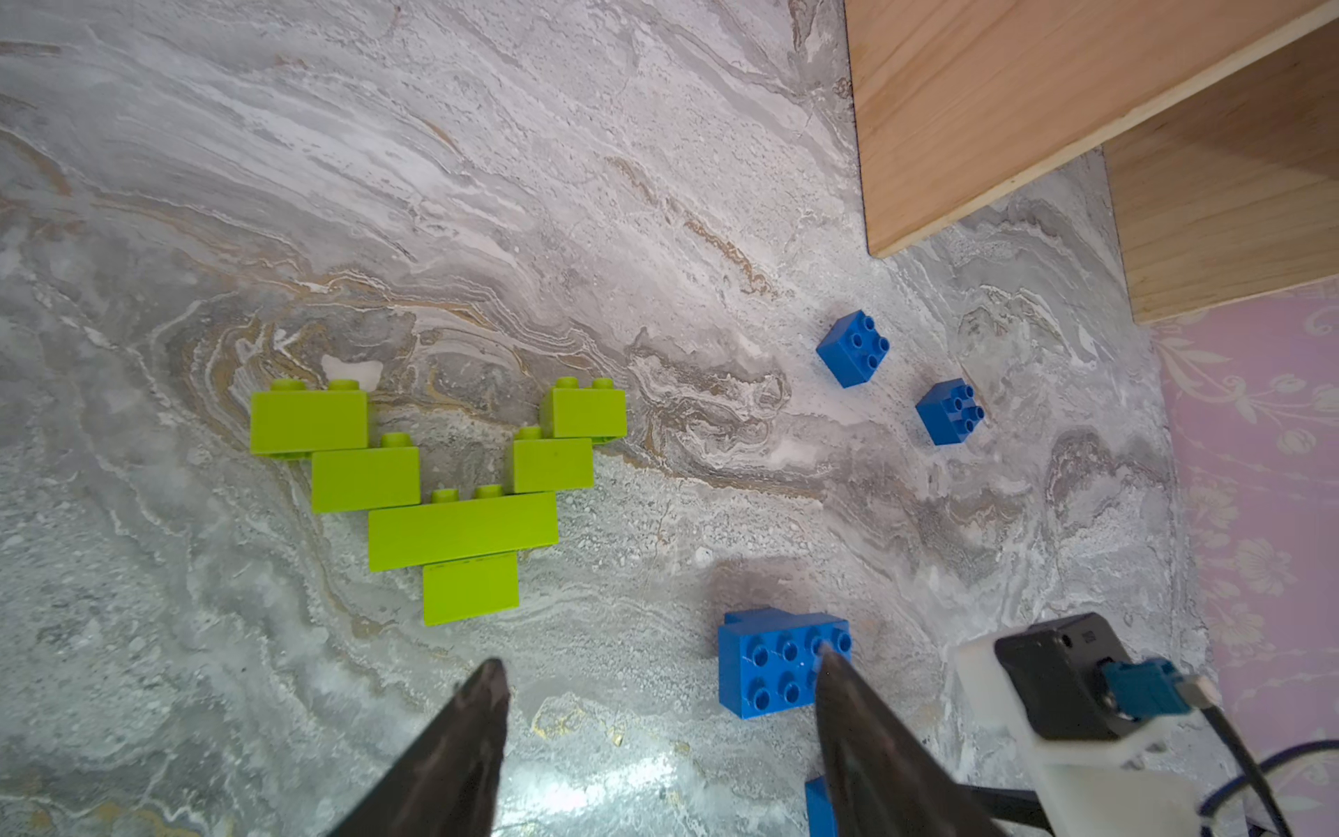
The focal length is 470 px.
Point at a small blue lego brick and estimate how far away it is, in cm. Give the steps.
Position in the image: (853, 350)
Endpoints: (835, 323), (873, 373)
Size in pixels = √((873 - 835)² + (373 - 323)²) = 63 px
Physical size ≈ 3.7 cm
Depth = focal length · physical size / size in pixels = 470 · 3.7 / 63 = 27.6 cm
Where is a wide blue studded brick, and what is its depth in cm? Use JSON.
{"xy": [774, 640], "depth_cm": 21.1}
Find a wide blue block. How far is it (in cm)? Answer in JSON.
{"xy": [811, 792], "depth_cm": 24.8}
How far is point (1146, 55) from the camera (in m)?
0.202
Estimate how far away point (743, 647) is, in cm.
20.5
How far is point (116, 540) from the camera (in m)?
0.155
